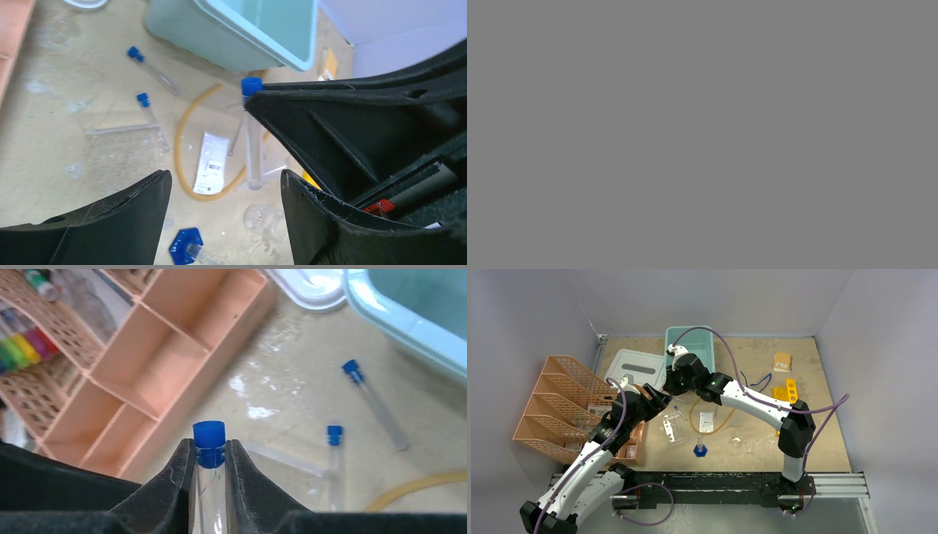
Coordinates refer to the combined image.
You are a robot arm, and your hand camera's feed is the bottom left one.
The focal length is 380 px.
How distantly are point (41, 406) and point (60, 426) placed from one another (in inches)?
2.88

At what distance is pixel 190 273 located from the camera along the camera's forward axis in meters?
0.341

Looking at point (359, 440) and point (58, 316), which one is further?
point (58, 316)

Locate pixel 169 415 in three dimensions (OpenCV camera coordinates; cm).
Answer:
(-6.1, 1.3, 35.6)

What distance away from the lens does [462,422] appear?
0.305m

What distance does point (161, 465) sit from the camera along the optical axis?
392 millimetres

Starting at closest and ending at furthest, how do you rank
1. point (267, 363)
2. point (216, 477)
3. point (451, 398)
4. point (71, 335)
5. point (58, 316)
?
point (216, 477), point (451, 398), point (267, 363), point (71, 335), point (58, 316)

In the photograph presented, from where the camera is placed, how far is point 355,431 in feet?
1.087

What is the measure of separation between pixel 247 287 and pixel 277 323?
0.048 m

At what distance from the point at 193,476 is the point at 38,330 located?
0.386m

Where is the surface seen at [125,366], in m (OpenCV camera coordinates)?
(-0.104, -0.033, 0.360)

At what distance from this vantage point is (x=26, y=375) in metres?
0.433

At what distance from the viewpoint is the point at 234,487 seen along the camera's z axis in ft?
0.312

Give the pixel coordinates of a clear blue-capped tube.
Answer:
(212, 533)

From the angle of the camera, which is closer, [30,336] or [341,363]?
[341,363]

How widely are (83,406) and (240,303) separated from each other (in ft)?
0.599

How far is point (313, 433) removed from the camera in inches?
13.51

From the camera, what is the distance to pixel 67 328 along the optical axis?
0.412 meters
